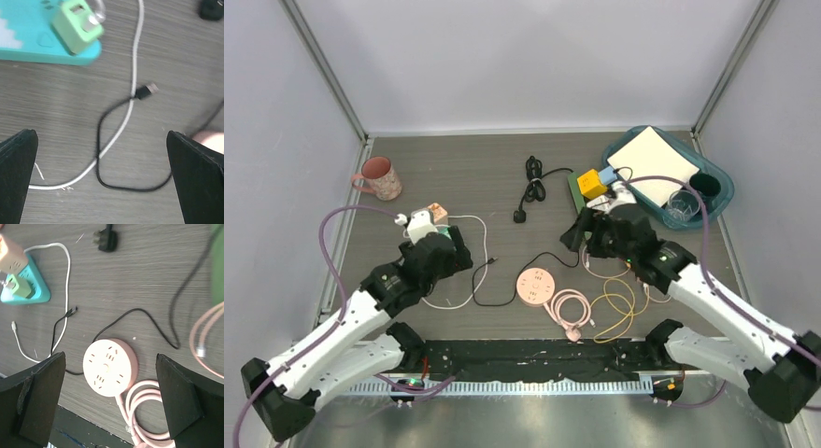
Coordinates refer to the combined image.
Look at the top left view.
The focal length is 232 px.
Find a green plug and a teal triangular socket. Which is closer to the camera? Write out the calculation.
Green plug: pixel (76, 21), depth ~ 20.0 cm
Teal triangular socket: pixel (44, 39), depth ~ 23.1 cm
Comparison: 20.0 < 23.1
Closer: green plug
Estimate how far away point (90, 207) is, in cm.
28.9
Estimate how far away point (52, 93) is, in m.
0.274
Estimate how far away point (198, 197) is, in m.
0.101
